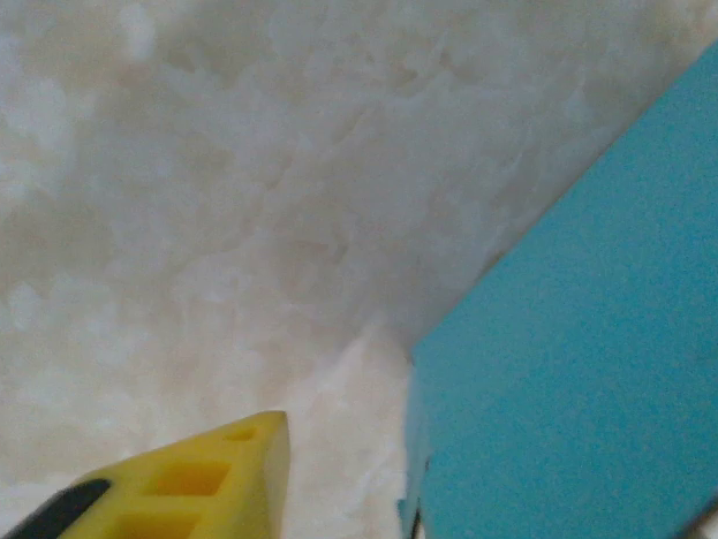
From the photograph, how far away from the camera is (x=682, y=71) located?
21.7cm

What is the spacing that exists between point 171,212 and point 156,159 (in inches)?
0.98

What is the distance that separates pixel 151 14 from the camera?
20.3 centimetres

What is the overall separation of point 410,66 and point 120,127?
0.445 ft

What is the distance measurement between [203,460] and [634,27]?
25.8 cm

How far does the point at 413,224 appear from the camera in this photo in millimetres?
211

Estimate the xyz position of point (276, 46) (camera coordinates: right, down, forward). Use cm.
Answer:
(-3.8, -10.2, 20.6)

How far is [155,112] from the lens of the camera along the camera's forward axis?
0.668 ft

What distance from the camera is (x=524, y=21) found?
0.699 feet

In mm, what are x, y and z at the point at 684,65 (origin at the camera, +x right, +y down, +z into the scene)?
(156, -98, 218)

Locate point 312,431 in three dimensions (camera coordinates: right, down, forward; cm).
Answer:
(-2.1, 7.5, 21.0)

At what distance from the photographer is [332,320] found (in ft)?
0.689

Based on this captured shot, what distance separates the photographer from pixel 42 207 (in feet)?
0.660

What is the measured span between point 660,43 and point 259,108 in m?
0.193

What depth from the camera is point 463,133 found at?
0.696ft

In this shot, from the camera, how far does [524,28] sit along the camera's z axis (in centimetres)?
21.3

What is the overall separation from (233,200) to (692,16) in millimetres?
235

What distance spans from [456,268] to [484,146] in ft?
0.193
